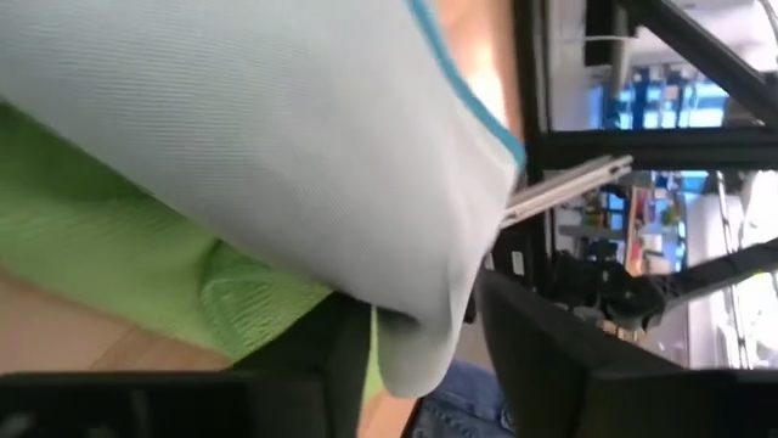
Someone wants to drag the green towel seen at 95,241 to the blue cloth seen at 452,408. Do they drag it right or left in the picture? right
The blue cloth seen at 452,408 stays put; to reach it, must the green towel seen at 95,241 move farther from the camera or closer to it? farther
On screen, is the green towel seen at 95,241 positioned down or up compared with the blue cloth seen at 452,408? up
